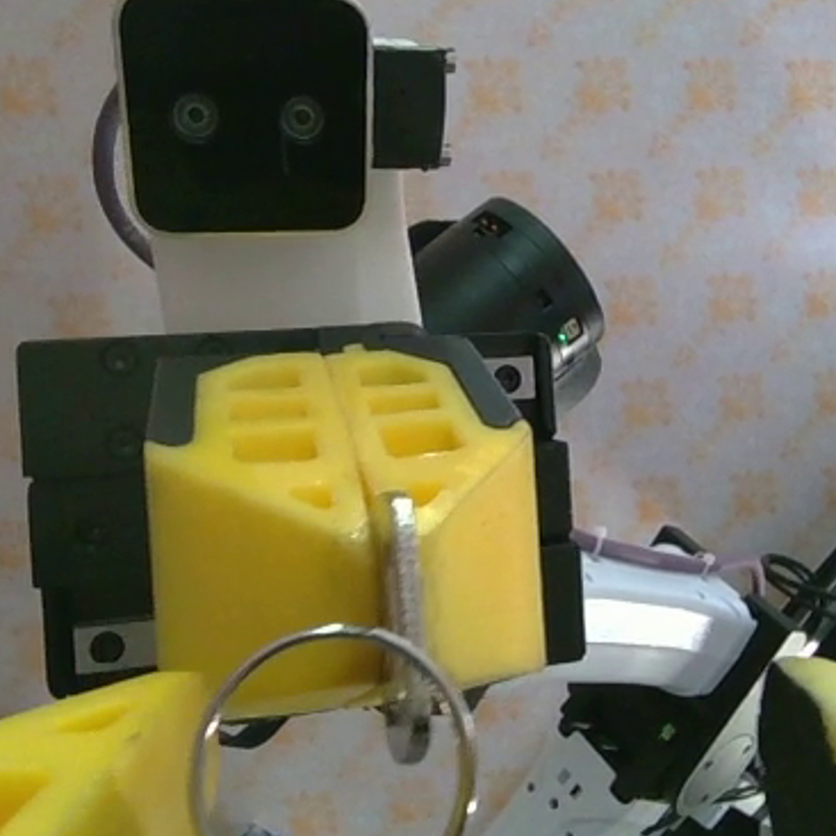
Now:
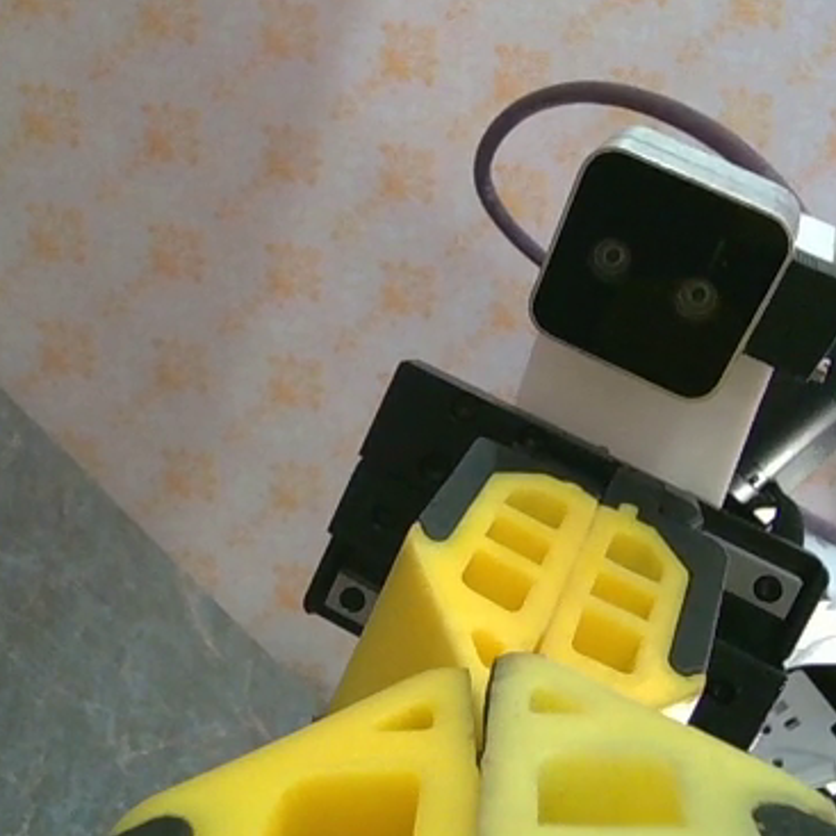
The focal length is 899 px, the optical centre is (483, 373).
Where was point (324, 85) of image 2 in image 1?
[98, 249]
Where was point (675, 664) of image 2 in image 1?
moved
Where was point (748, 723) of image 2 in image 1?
moved
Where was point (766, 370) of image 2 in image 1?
moved
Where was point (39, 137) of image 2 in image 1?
out of view
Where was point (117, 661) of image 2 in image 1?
out of view
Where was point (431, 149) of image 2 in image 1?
hidden
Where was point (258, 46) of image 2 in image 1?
[25, 226]
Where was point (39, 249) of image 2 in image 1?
out of view
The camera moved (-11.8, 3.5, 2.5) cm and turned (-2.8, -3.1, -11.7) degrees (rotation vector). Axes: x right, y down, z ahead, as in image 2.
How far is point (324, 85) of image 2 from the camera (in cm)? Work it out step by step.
In image 1: (98, 249)
Lens distortion: small
With the camera's turn undone = (98, 249) rotated by (2.8, 3.1, 11.7) degrees = (187, 137)
Disparity in x = 187 - 324 = -137 px
Pixels from centre = 187 - 483 = -296 px
Depth = (focal length * move right - pixels from centre * move ahead) / disparity = (899 * (-11.8) - (-296) * 2.5) / (-137) = (-10608.2 - (-740)) / (-137) = -9868.2 / (-137) = 72.0 cm
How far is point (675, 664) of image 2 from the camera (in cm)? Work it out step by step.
In image 1: it moved, so can't triangulate
Depth by eye ≈ 13.4 cm
